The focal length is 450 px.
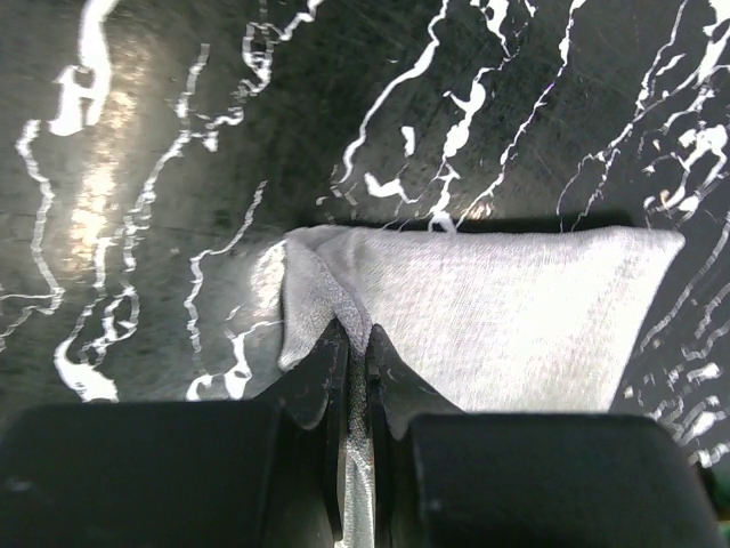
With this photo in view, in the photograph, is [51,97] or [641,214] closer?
[51,97]

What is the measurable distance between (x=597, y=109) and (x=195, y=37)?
0.510ft

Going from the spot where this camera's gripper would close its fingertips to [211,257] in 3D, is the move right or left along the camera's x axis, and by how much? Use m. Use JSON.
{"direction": "left", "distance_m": 0.060}

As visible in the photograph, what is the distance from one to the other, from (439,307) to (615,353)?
10.9cm

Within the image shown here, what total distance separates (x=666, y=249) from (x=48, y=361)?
0.915 feet

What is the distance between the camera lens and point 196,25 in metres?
0.142

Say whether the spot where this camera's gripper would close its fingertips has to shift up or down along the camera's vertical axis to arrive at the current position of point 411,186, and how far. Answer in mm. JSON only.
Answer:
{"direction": "up", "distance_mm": 56}

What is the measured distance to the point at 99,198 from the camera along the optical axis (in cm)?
15.9

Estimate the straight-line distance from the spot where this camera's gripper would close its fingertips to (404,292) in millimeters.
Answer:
52

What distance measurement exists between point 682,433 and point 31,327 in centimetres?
21.1

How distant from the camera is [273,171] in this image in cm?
16.7

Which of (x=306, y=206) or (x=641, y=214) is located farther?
(x=641, y=214)

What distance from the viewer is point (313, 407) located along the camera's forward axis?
0.081m

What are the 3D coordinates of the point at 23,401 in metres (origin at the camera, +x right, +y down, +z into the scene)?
(-0.147, 0.053, 0.188)

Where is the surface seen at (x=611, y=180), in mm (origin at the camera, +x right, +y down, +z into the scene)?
(110, -44, 198)

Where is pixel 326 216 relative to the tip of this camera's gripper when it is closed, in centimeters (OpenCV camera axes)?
(-1.4, -4.4, 3.0)

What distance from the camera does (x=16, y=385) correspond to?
0.604ft

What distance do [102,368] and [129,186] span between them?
0.270ft

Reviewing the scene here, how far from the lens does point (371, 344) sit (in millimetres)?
135

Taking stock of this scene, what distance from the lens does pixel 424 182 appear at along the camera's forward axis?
7.12 inches

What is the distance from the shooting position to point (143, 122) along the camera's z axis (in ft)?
0.495

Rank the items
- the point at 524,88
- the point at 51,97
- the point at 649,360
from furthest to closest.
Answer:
1. the point at 649,360
2. the point at 524,88
3. the point at 51,97

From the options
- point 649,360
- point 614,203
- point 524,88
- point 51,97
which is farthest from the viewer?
point 649,360

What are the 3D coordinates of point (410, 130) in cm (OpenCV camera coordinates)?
(1.7, -5.7, 17.0)

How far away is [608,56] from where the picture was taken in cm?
17.3

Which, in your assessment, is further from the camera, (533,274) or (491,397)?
(491,397)

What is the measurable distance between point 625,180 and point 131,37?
204 mm
